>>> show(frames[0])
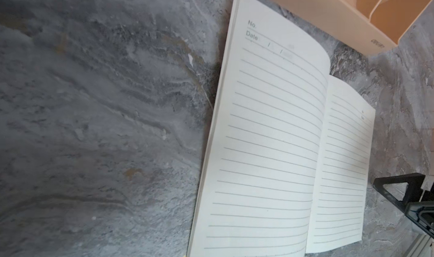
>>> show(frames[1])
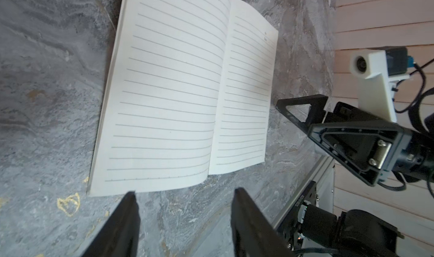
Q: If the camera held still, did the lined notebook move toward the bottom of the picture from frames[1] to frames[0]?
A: yes
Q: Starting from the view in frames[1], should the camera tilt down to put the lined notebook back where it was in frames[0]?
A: no
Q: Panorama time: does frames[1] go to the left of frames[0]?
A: no
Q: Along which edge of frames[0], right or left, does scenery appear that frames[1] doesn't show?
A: left
